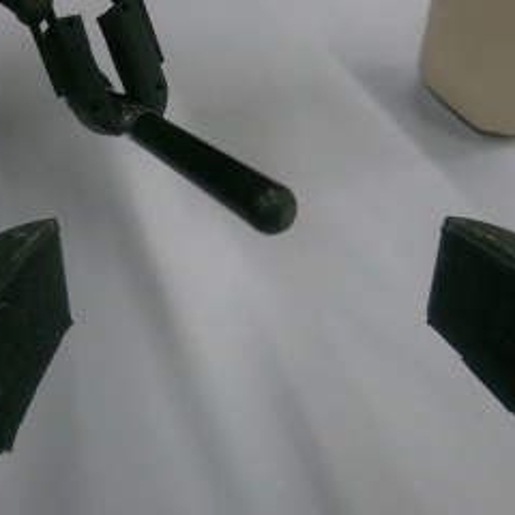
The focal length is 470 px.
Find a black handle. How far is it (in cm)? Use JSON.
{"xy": [258, 198], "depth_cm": 10.2}
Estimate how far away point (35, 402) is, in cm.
19.4
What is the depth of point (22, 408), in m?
0.080
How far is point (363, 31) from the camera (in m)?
0.329
